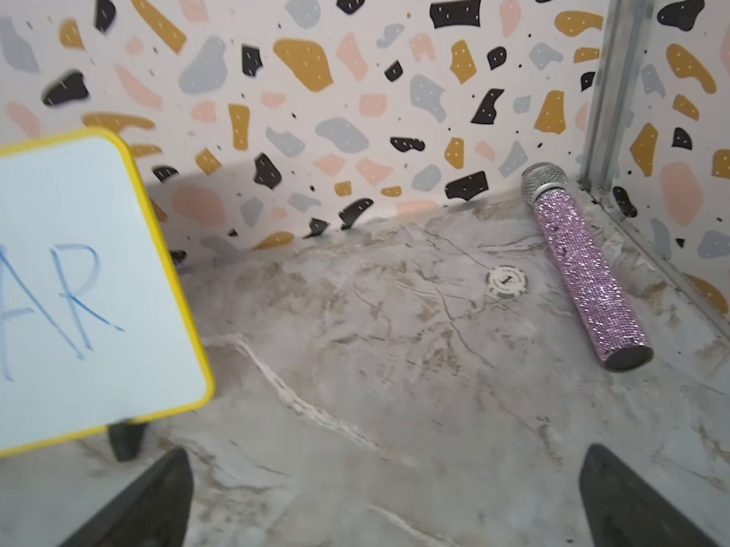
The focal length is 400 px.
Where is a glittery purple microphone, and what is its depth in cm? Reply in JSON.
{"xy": [585, 264], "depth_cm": 34.5}
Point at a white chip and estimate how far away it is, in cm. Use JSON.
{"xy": [506, 282], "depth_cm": 39.2}
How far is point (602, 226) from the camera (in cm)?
43.0
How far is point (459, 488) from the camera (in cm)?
26.8
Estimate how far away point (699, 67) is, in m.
0.363
